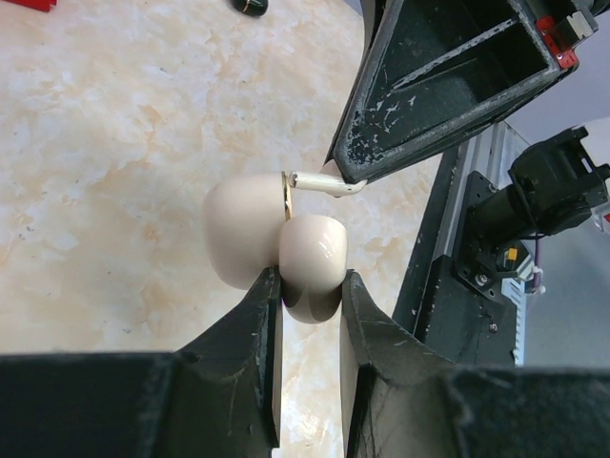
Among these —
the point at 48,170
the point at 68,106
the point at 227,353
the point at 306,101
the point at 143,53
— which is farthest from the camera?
the point at 306,101

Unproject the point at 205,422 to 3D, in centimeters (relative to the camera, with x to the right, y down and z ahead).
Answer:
(-1.2, 2.3, 5.0)

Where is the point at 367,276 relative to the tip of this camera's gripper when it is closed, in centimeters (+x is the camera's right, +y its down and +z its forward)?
(5.7, 2.5, 24.0)

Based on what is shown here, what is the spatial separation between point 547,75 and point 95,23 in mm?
375

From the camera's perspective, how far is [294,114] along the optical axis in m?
0.443

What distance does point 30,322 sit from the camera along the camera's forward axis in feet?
0.779

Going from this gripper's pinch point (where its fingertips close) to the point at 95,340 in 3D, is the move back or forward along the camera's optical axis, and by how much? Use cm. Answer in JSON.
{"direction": "forward", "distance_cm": 10.1}

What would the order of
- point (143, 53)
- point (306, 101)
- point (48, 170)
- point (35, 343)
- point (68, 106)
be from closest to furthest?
point (35, 343), point (48, 170), point (68, 106), point (143, 53), point (306, 101)

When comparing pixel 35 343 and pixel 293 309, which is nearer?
pixel 293 309

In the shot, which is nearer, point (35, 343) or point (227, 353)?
point (227, 353)

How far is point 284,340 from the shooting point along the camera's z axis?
31.4 cm

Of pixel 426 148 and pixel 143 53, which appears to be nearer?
pixel 426 148

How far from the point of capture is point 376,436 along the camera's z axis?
0.215 ft

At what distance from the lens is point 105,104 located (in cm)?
33.0

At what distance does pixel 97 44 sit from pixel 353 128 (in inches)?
12.46

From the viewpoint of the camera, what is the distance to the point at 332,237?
12.3 cm

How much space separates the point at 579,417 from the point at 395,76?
132 millimetres

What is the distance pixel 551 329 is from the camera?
1.624ft

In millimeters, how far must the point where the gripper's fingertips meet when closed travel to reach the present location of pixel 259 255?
24

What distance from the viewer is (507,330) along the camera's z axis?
44.6 cm

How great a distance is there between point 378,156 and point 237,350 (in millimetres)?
84

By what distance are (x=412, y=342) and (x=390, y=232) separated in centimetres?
35.6

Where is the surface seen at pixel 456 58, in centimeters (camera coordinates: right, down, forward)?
(5.3, -6.0, 14.3)

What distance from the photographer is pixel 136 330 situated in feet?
0.867

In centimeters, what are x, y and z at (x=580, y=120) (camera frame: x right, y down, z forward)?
(45.9, -18.0, 67.2)

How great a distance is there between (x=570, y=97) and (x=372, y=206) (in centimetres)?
46.1

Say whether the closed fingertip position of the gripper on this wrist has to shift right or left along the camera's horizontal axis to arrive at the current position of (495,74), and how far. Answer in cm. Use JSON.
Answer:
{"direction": "right", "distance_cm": 6.7}
